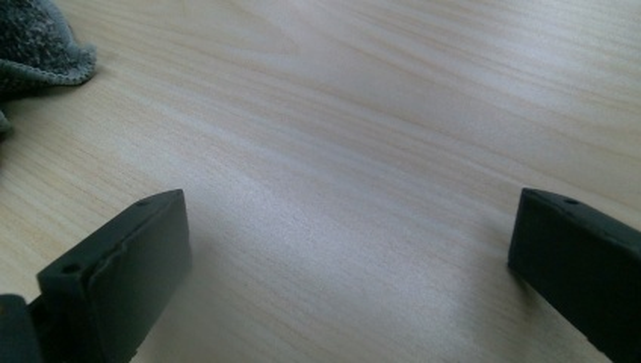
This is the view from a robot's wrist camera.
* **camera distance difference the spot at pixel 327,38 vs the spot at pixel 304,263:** 4.2 centimetres
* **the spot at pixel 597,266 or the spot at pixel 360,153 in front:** The spot at pixel 597,266
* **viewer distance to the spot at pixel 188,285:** 9.4 centimetres
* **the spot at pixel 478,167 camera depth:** 11.1 centimetres
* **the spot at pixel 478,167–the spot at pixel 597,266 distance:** 5.4 centimetres
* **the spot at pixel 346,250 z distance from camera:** 9.9 centimetres
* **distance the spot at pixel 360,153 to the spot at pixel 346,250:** 3.5 centimetres
